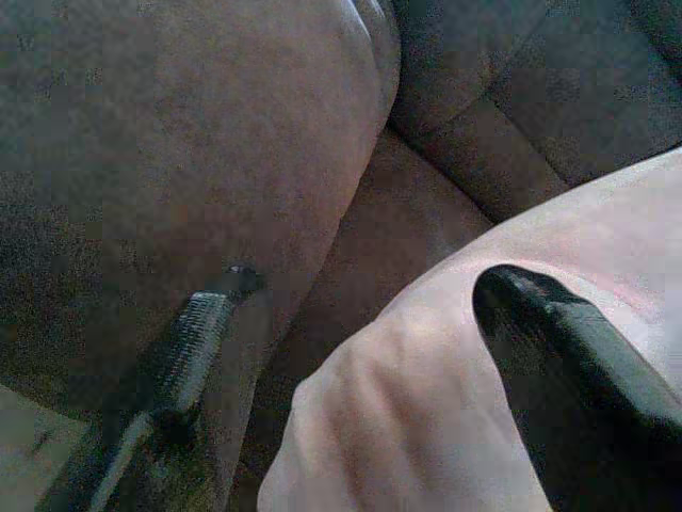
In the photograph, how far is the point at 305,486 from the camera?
0.12 m

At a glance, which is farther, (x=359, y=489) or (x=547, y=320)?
(x=359, y=489)

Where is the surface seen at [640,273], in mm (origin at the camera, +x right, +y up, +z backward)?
(98, -5, -143)

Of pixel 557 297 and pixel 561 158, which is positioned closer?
pixel 557 297

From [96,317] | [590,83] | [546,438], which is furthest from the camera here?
[590,83]

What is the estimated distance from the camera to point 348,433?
0.13m

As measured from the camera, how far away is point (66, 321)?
0.19 m

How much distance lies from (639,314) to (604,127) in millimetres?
584

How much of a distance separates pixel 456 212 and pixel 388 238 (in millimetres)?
163

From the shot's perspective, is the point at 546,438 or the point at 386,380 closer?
the point at 546,438

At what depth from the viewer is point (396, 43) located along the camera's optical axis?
0.54 meters

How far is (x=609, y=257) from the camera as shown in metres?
0.15

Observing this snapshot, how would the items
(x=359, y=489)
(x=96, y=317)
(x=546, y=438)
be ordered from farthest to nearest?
(x=96, y=317), (x=359, y=489), (x=546, y=438)

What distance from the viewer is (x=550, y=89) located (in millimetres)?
574

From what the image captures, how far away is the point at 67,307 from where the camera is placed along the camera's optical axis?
186 mm

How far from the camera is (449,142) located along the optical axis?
629mm

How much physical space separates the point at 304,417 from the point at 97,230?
127 millimetres

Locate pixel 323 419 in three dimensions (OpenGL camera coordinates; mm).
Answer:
(-7, -50, -136)

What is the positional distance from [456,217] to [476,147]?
11.0 cm

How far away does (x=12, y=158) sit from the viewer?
178mm

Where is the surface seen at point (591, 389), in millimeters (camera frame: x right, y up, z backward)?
(36, -19, -62)

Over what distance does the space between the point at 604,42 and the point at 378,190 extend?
0.34m

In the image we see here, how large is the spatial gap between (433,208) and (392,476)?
1.648ft
